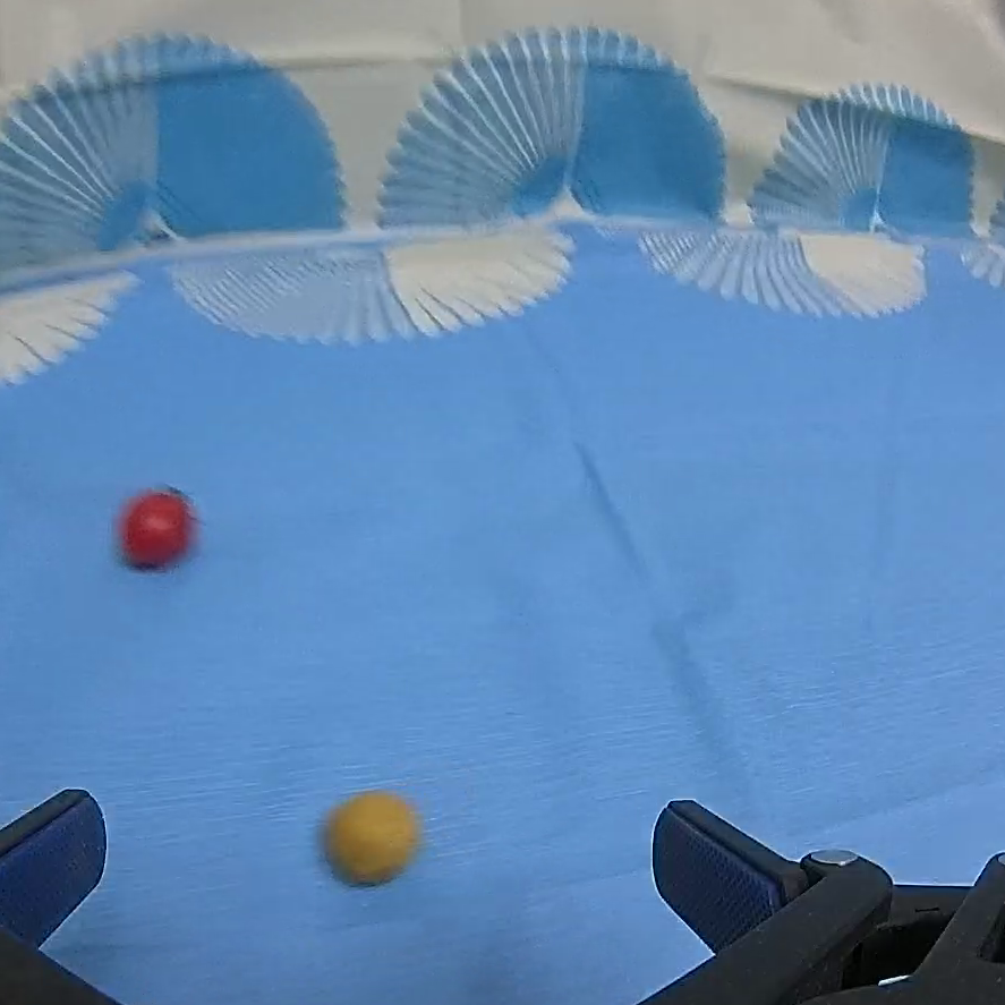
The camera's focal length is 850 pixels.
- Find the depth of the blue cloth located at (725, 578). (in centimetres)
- About 31.0 centimeters.
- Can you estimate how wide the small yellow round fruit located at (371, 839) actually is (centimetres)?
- About 2.8 centimeters.
